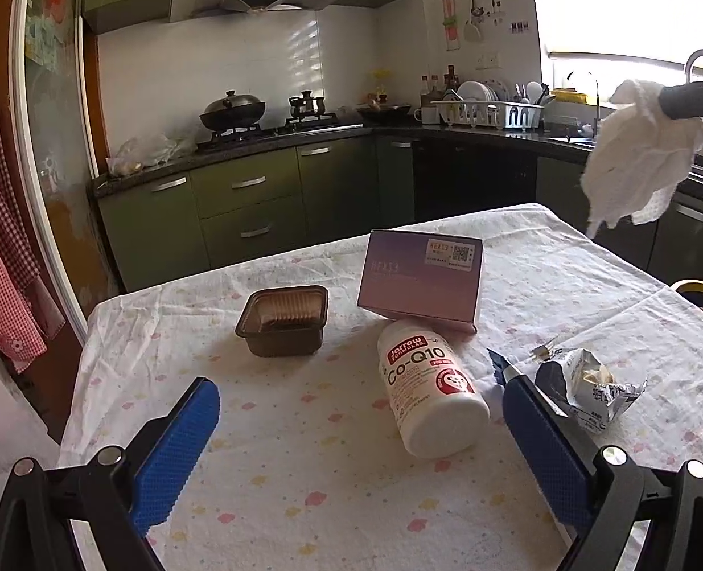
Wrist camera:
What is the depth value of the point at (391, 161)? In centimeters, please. 149.6 centimeters
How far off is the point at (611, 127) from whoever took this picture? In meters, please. 0.117 meters
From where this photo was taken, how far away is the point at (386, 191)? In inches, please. 63.4 inches
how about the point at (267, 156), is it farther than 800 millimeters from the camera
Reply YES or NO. YES
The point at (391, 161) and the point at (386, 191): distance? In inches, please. 6.3 inches
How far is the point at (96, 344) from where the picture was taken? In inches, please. 10.8 inches
